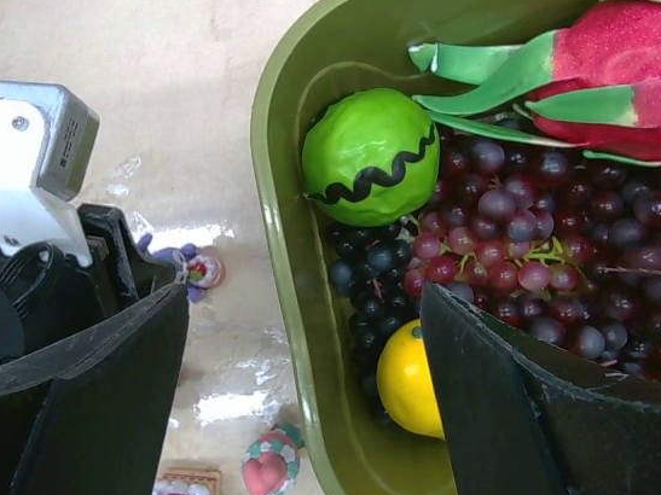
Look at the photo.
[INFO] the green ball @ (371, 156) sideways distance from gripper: right 4cm
